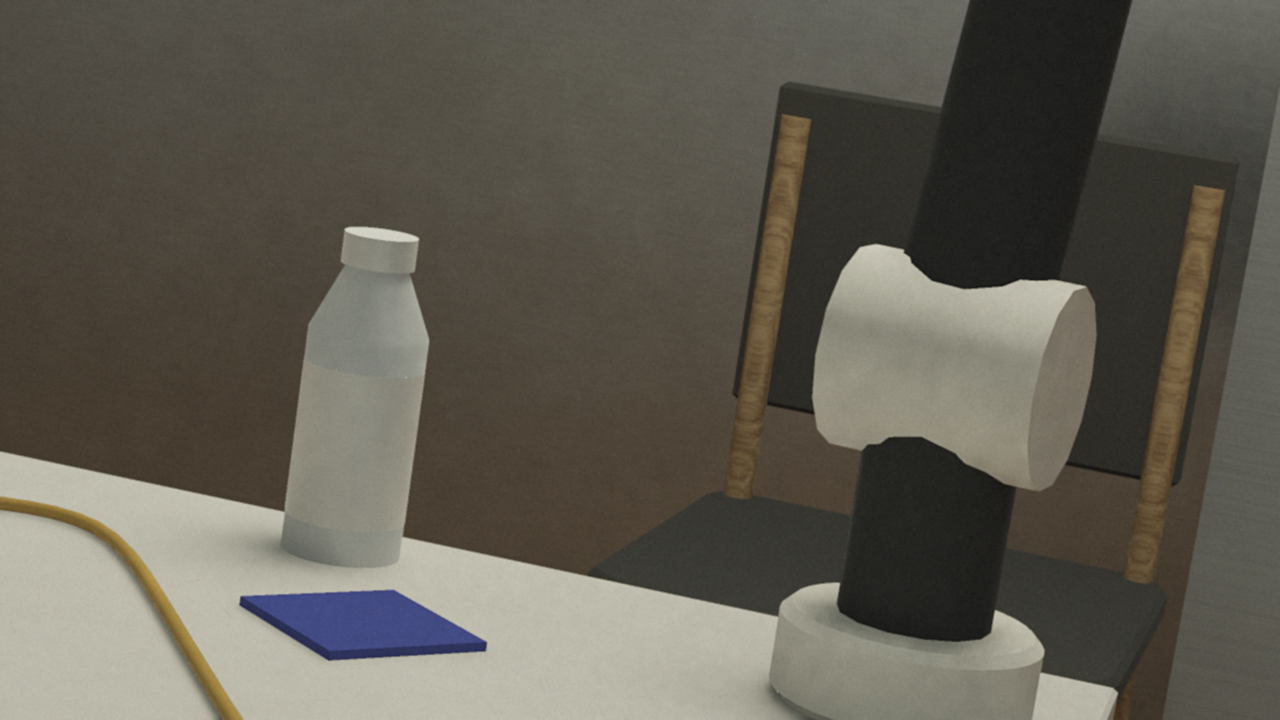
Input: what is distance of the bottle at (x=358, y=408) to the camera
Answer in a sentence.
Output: In this image, the depth of the bottle at (x=358, y=408) is roughly 44.7 inches.
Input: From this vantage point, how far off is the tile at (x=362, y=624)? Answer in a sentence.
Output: The tile at (x=362, y=624) is at a depth of 41.6 inches.
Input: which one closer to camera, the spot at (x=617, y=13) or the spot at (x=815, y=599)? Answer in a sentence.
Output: Of the spot at (x=617, y=13) and the spot at (x=815, y=599), the camera is closer to the spot at (x=815, y=599).
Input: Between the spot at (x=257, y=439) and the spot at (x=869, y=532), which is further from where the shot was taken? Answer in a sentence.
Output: In terms of distance to the camera, between the spot at (x=869, y=532) and the spot at (x=257, y=439) the larger belongs to the spot at (x=257, y=439).
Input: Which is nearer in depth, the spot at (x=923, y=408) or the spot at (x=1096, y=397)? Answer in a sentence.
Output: Between the spot at (x=1096, y=397) and the spot at (x=923, y=408), the nearer to the camera turns out to be the spot at (x=923, y=408).
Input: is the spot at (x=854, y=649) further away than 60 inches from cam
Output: no
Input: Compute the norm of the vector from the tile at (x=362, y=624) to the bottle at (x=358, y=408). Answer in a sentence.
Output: The straight-line distance between the tile at (x=362, y=624) and the bottle at (x=358, y=408) is 4.4 inches.
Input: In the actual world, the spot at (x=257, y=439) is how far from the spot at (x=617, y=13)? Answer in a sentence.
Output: The vector from the spot at (x=257, y=439) to the spot at (x=617, y=13) has a length of 29.9 inches.
